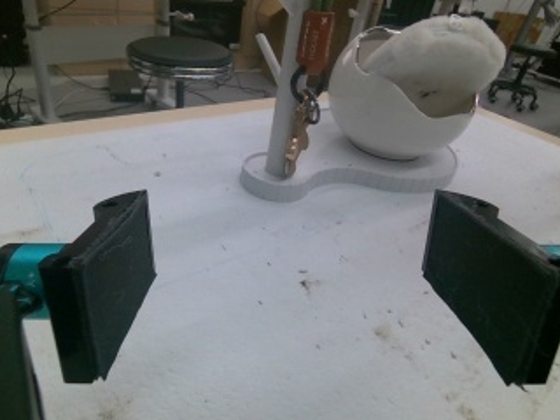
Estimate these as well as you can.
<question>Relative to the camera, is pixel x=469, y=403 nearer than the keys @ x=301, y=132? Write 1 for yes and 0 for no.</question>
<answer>1</answer>
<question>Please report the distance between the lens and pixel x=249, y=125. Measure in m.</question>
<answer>0.424 m.</answer>
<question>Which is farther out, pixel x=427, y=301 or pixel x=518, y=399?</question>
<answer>Pixel x=427, y=301.</answer>
